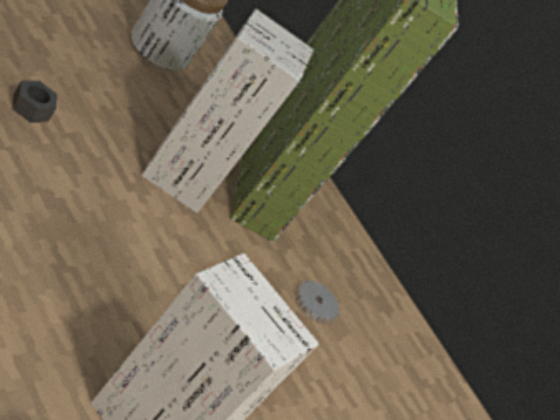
Input: Give an estimate of the distance between point [255, 110] and the box seen at [228, 112].
Output: About 1 inch.
Input: Report the depth difference of the box seen at [228, 112] with respect to point [181, 384].
Output: About 9 inches.
Input: Can you tell how far point [110, 410] is from the camera?
Output: About 34 inches.
Input: Along the viewing direction, how far away is point [255, 110]?
Output: About 41 inches.
Input: Is it more than 24 inches from the camera to point [173, 334]?
Output: Yes.
Input: From point [260, 366], how far is point [176, 103]?
Output: About 21 inches.
Input: Estimate how far from the lens point [260, 366] is.
Output: About 30 inches.
